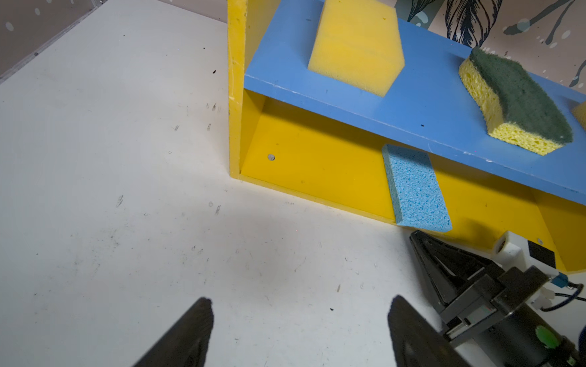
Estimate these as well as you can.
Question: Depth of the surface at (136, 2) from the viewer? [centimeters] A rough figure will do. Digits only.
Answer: 41

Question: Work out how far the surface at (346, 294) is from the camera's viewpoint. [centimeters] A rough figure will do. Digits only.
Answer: 25

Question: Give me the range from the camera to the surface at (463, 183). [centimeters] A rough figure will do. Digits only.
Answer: 36

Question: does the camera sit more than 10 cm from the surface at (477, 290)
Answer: yes

